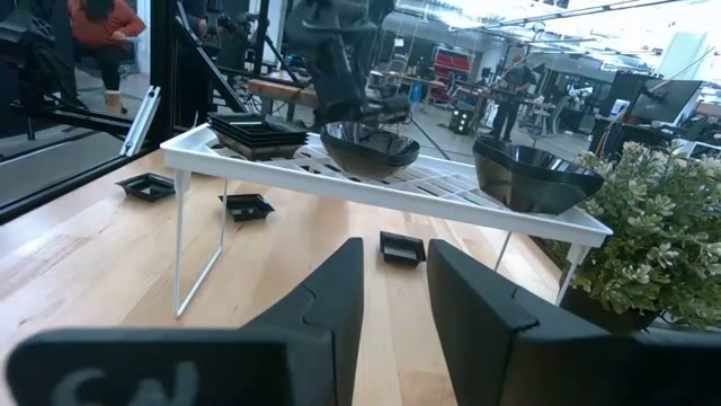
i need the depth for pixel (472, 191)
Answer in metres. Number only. 0.317
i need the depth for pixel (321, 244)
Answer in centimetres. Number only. 47.7
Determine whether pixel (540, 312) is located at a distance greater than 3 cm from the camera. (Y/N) Y.
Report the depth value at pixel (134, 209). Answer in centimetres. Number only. 45.8
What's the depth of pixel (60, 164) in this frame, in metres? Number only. 0.519
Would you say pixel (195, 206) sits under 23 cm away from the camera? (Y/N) N.
